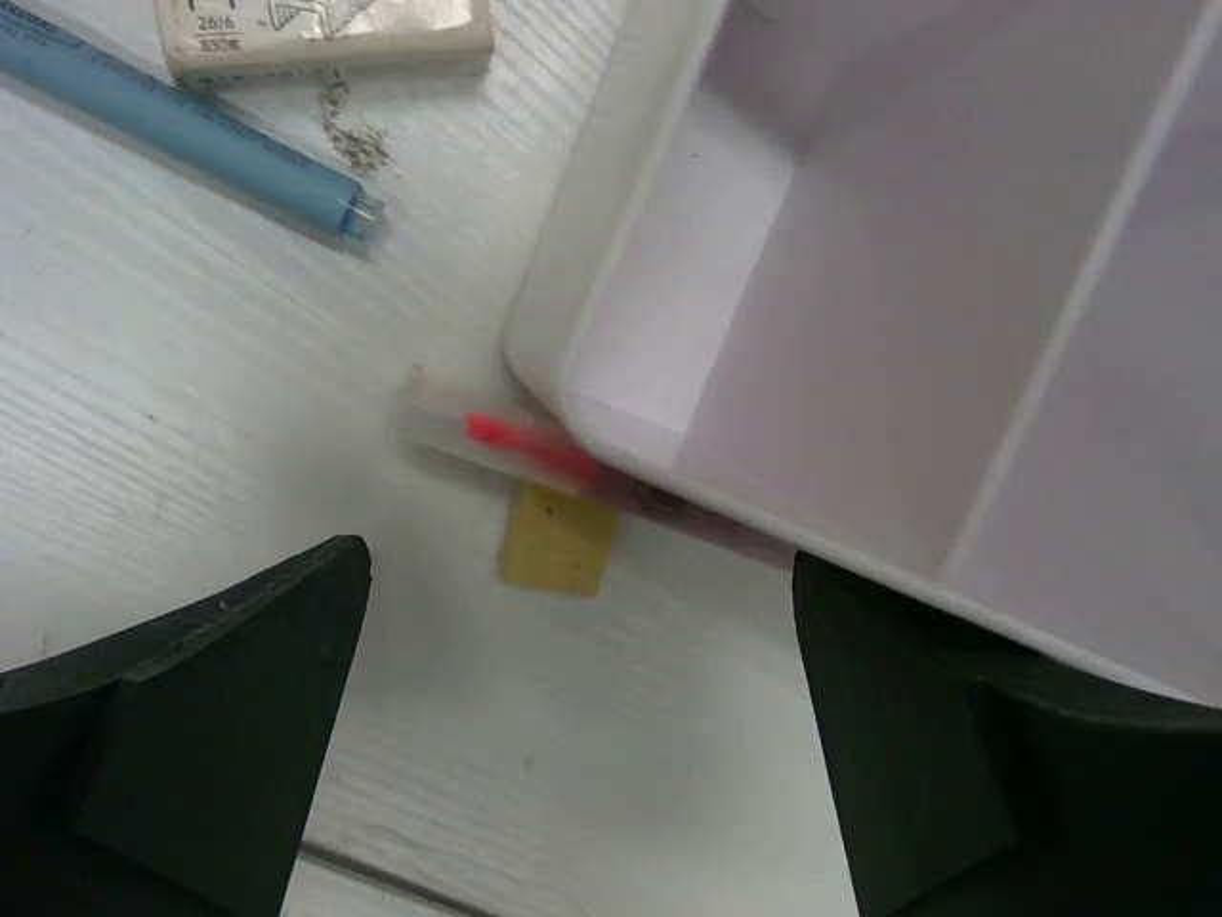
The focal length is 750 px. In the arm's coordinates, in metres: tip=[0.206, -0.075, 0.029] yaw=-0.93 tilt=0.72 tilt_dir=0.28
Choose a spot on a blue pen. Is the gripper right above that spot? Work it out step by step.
Blue pen: pixel (44, 56)
Spot straight below the gripper: (562, 537)
Offset right in the picture ≈ -0.084 m
Offset up in the picture ≈ 0.089 m
Picture right, in the arm's axes = (cos(yaw), sin(yaw)) = (cos(-0.93), sin(-0.93)) = (0.598, -0.802)
Picture up, in the arm's axes = (-sin(yaw), cos(yaw)) = (0.802, 0.598)
Move = offset right · picture right + offset up · picture up = -0.084 · (0.598, -0.802) + 0.089 · (0.802, 0.598) = (0.021, 0.121) m
New position = tip + move = (0.206, -0.075) + (0.021, 0.121) = (0.227, 0.046) m
Distance to move = √(0.021² + 0.121²) = 0.123 m
Lined up (within 0.02 m)? 0.123 ≥ 0.02, so no
